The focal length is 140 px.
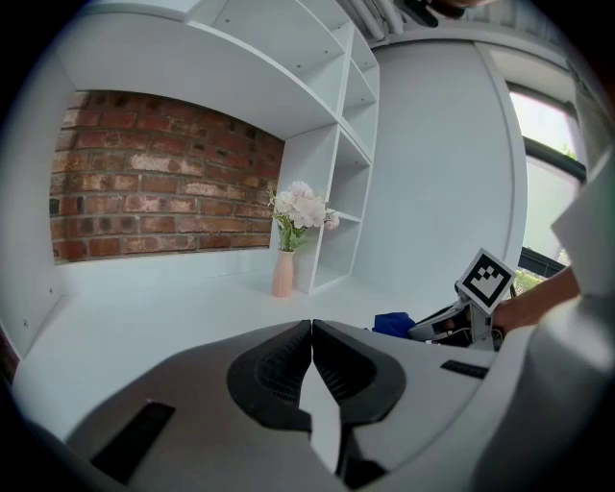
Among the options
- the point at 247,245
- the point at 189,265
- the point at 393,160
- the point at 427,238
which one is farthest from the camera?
the point at 393,160

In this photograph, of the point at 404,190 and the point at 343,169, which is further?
the point at 404,190

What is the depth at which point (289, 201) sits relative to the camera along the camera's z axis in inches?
10.72

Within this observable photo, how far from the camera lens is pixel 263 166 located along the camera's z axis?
20.41 inches

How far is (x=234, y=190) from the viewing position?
465 mm

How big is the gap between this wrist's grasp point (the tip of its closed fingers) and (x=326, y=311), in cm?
27.2

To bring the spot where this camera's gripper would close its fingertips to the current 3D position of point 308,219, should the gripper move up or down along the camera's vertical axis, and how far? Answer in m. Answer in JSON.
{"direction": "up", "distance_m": 0.106}

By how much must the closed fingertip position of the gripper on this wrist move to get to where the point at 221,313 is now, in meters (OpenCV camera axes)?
(-0.198, 0.091, 0.160)

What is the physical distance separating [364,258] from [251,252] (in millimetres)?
641

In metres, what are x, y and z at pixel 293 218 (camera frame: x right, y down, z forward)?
(-0.031, -0.055, 0.275)

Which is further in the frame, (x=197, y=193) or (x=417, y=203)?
(x=417, y=203)

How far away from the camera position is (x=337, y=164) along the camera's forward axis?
0.59 m

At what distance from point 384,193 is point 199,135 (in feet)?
2.85

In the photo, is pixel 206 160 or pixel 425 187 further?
pixel 425 187

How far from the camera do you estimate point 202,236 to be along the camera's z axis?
0.42 meters

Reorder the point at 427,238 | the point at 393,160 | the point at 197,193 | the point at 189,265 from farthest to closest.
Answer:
1. the point at 393,160
2. the point at 427,238
3. the point at 197,193
4. the point at 189,265

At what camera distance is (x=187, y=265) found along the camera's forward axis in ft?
1.12

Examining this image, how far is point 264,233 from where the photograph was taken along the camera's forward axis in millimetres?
610

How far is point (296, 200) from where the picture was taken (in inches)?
10.69

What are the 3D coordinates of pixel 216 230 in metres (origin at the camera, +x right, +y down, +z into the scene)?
(-0.323, -0.058, 0.454)

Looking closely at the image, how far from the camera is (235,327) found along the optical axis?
246 mm

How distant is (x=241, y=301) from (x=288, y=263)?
0.15 meters

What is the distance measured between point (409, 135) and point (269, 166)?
2.571 feet

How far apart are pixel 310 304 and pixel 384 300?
0.915 ft

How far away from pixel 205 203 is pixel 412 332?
629 millimetres

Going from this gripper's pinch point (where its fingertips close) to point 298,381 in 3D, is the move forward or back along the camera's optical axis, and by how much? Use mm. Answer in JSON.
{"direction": "back", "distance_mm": 31}

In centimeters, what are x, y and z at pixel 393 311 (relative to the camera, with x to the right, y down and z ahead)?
(26.5, 20.6, 40.0)
